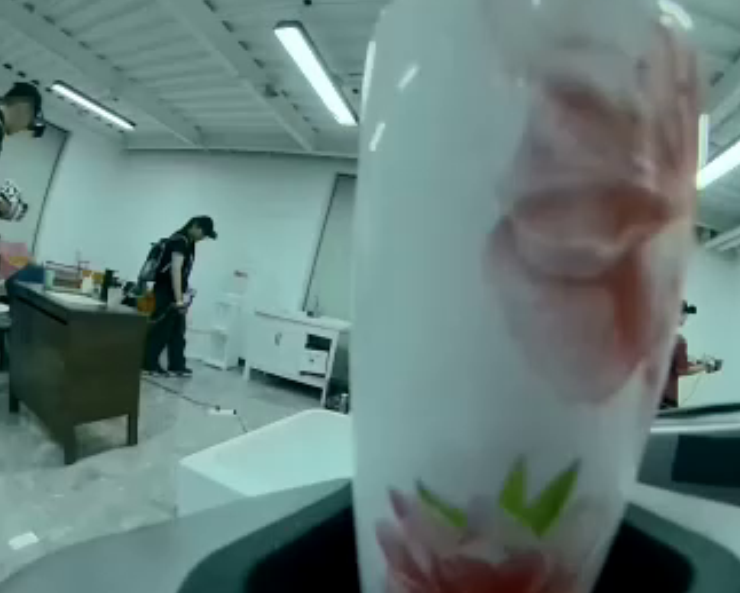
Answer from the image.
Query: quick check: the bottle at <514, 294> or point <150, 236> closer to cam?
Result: The bottle at <514, 294> is nearer.
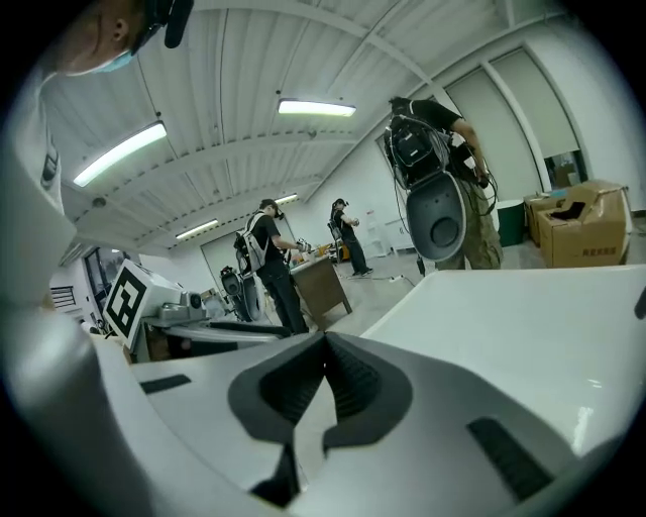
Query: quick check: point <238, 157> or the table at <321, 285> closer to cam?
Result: The table at <321, 285> is nearer.
